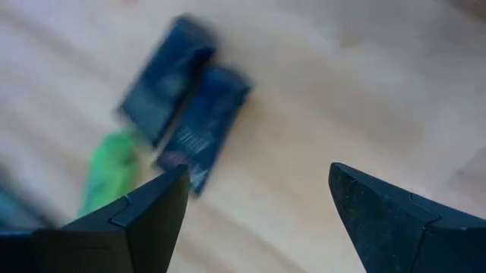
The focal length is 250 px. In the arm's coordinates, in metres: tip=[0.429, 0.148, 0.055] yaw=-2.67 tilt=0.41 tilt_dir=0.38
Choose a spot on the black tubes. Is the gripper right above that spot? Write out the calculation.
Black tubes: pixel (203, 123)
Spot straight below the gripper: (294, 141)
Offset right in the image ≈ -0.050 m
Offset up in the image ≈ 0.013 m
Image right, in the arm's axes = (cos(yaw), sin(yaw)) = (cos(-2.67), sin(-2.67)) = (-0.891, -0.454)
Image up, in the arm's axes = (-sin(yaw), cos(yaw)) = (0.454, -0.891)
Move = offset right × image right + offset up × image up = -0.050 × (-0.891, -0.454) + 0.013 × (0.454, -0.891) = (0.050, 0.011) m
Goal = tip + move = (0.429, 0.148) + (0.050, 0.011) = (0.479, 0.159) m
Length of the move = √(0.050² + 0.011²) = 0.051 m
Lined up (within 0.02 m)? 0.051 ≥ 0.02, so no
